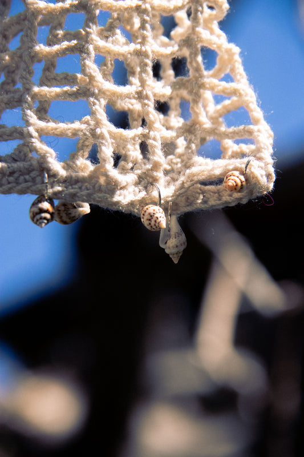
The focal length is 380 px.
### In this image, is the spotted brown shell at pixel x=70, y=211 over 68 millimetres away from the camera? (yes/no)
yes

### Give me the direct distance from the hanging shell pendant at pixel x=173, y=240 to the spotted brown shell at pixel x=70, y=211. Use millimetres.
47 millimetres

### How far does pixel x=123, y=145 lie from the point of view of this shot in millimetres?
152 millimetres

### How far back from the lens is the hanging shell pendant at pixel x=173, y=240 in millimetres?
162 millimetres

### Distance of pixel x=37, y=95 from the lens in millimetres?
140 millimetres

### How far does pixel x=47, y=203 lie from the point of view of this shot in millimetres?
132 millimetres

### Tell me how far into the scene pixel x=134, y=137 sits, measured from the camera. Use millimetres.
152 millimetres

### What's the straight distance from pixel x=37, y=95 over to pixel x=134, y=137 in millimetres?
40 millimetres

